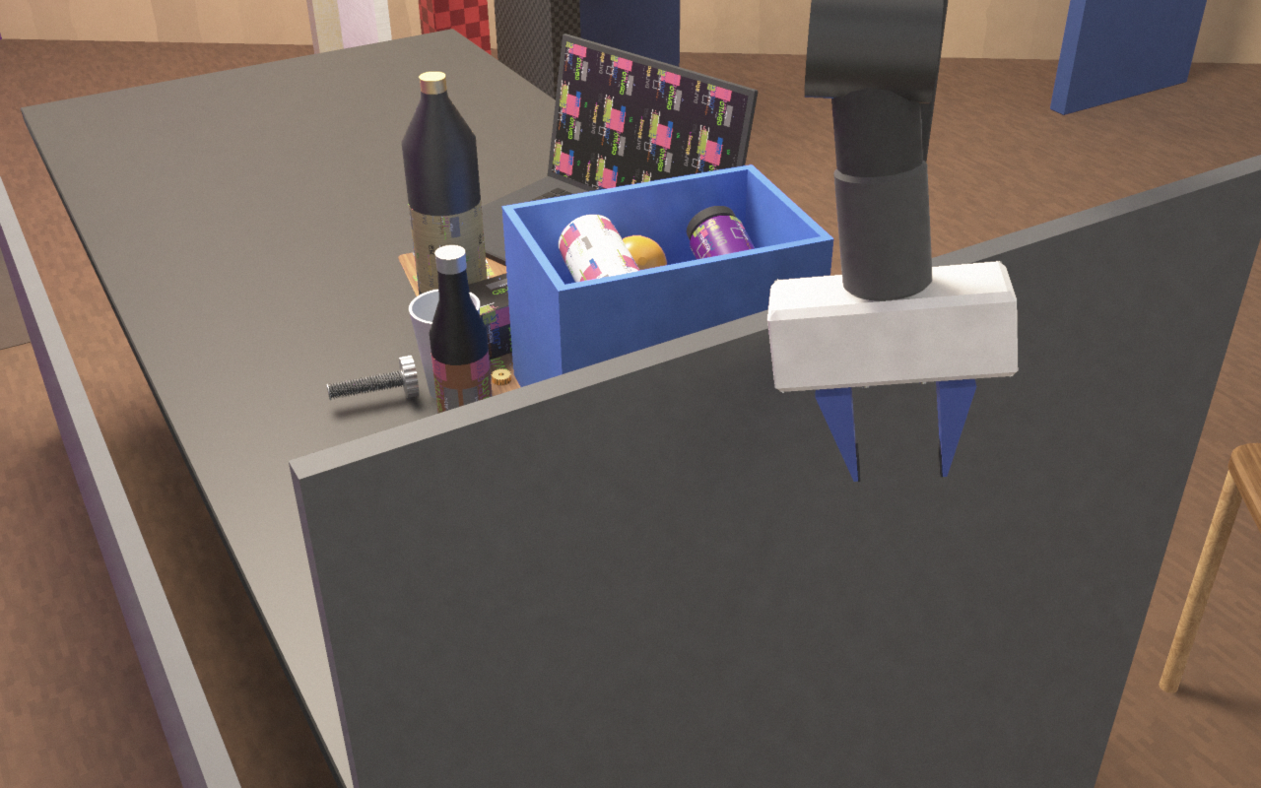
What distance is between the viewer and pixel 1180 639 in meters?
1.931

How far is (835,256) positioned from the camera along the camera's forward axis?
3189 mm

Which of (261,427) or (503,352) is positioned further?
(503,352)

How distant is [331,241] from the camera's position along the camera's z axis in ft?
5.903

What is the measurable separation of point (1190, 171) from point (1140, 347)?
2.815m

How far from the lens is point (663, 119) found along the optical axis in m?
1.777

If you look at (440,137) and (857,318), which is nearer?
(857,318)

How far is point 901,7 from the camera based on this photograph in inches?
26.49

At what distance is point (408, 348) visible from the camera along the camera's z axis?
5.129 ft

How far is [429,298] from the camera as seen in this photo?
1451 millimetres

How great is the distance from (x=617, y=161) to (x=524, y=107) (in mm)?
427

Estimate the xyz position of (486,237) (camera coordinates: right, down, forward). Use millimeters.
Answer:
(-202, -219, 1780)

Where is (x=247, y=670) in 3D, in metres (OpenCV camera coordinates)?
(-0.616, 0.445, 2.044)

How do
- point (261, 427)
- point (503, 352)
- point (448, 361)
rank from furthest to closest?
1. point (503, 352)
2. point (261, 427)
3. point (448, 361)

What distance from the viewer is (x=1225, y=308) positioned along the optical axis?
112.7 centimetres

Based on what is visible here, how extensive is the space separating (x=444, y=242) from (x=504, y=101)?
2.541 feet

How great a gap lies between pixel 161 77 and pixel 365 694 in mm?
3935

